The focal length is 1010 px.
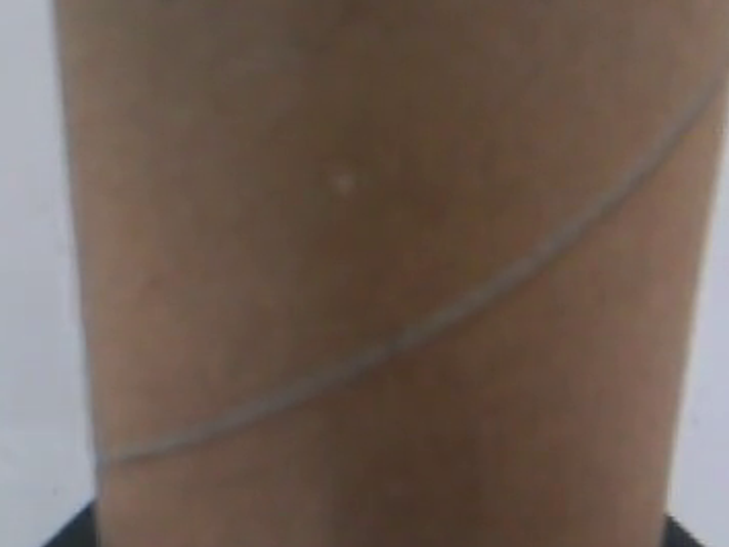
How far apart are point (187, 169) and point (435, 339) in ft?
0.064

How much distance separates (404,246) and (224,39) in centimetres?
1.7

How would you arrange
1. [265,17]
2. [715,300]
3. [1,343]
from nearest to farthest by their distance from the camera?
[265,17]
[1,343]
[715,300]

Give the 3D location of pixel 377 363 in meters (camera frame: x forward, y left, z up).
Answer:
(0.067, -0.001, -0.006)

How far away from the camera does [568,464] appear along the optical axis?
0.245 feet

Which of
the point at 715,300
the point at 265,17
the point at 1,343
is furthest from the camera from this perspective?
the point at 715,300

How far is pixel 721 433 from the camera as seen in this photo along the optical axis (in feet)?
0.590

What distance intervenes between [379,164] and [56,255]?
9.5cm

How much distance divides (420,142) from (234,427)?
0.024m

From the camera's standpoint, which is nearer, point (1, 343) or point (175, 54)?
point (175, 54)

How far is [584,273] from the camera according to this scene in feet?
0.227

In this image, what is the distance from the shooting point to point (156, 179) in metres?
0.066

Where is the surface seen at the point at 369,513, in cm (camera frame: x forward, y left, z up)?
(7.1, 0.0, -1.7)

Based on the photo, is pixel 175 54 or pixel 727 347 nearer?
pixel 175 54

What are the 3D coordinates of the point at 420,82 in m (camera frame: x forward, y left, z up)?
(0.061, -0.003, 0.012)

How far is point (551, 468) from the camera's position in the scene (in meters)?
0.074

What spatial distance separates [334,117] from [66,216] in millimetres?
93

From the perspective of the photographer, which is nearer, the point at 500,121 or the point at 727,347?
the point at 500,121

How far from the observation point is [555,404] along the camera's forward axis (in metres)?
0.072

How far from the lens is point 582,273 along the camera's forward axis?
0.069m

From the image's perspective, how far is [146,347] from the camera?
7.1cm

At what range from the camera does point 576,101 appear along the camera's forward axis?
2.53 inches
